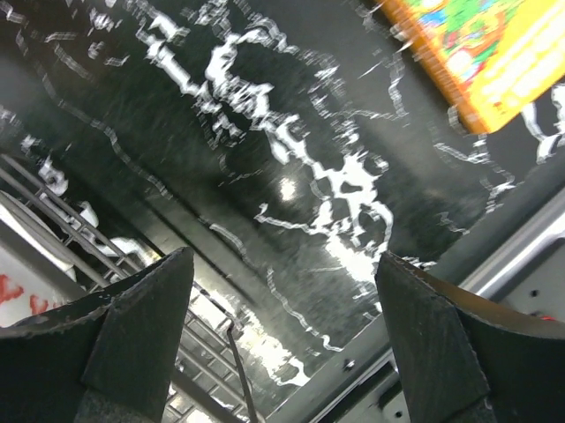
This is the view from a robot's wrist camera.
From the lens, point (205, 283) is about 25cm away.
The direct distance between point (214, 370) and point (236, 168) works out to 15cm.
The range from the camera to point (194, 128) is 23cm.
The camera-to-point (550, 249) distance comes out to 26cm.
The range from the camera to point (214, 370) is 26cm.
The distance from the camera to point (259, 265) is 25cm.
